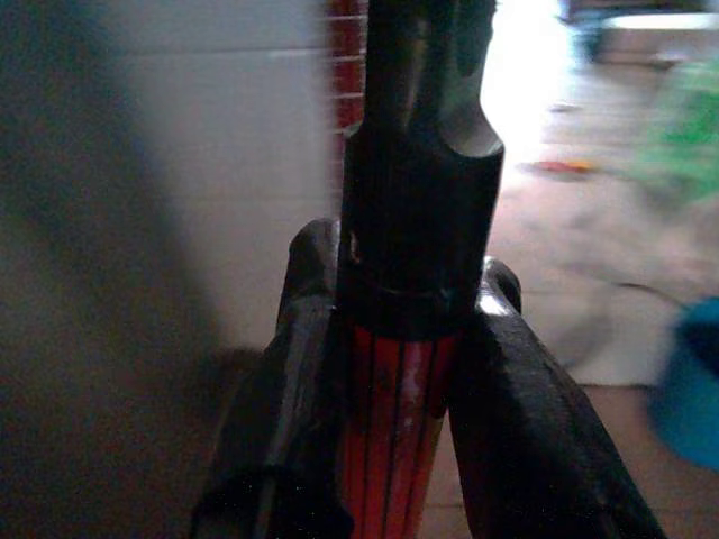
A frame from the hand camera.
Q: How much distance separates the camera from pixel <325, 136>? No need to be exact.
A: approximately 67 centimeters
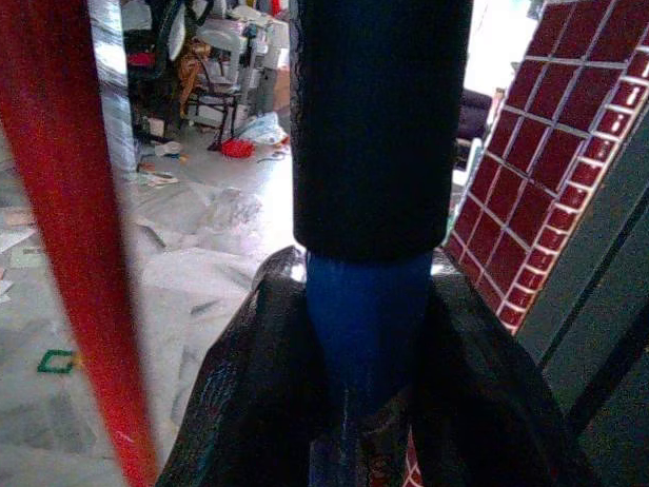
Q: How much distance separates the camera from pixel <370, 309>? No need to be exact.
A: approximately 6 centimeters
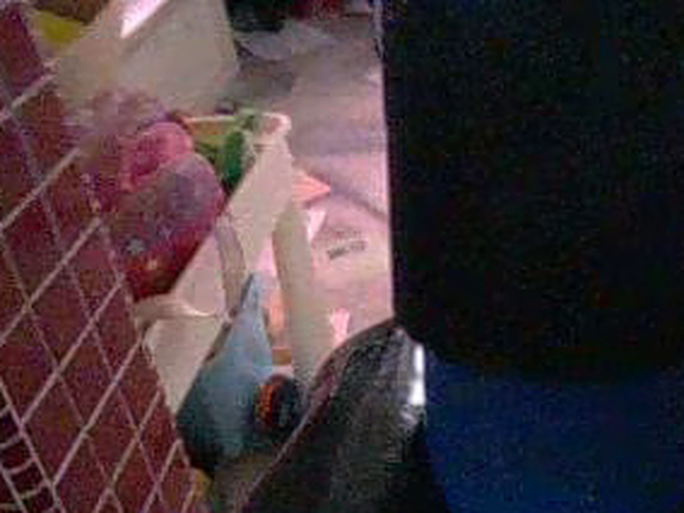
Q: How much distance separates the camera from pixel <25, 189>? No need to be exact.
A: approximately 57 centimeters
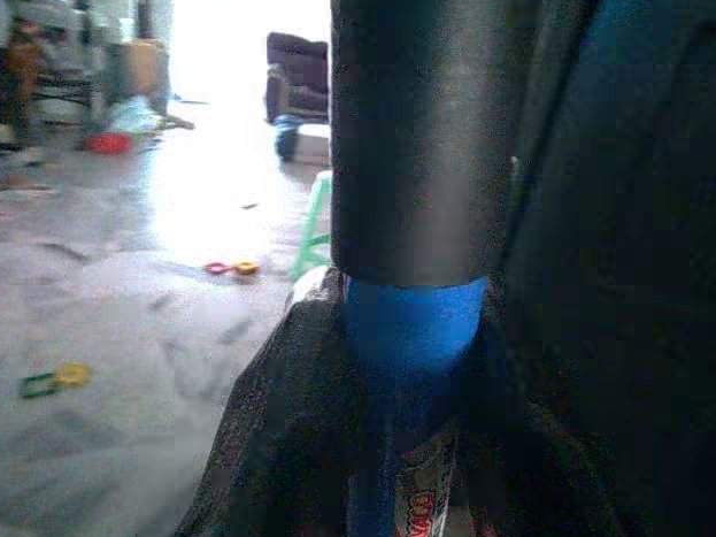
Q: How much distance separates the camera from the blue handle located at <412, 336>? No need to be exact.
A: approximately 7 centimeters
